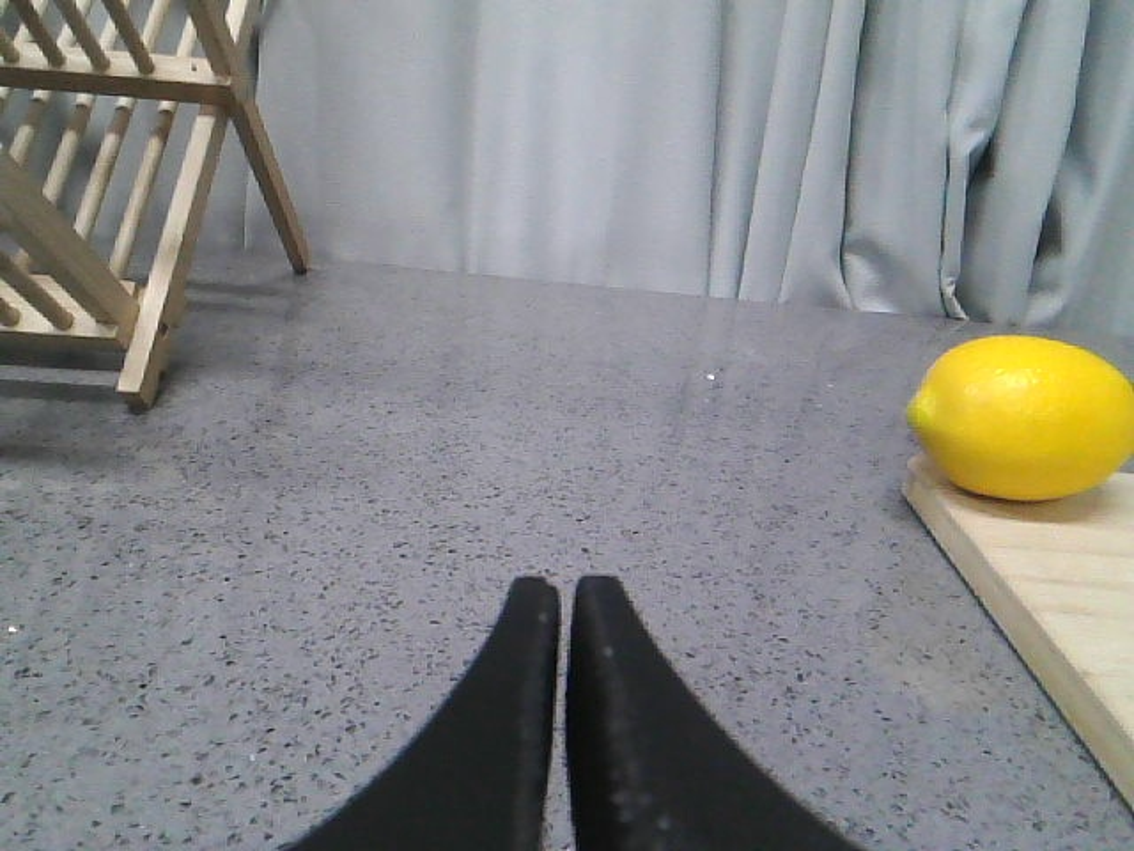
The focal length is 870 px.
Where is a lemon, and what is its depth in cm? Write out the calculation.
Position in the image: (1021, 417)
Opposite edges: (1020, 335), (1020, 499)
Span in pixels = 499 − 335 = 164 px
True span ≈ 6.3 cm
Distance = focal length × true span / span in pixels = 870 × 6.3 / 164 = 33.4 cm
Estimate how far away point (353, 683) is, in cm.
24.7
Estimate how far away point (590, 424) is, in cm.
43.7
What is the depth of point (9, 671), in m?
0.240
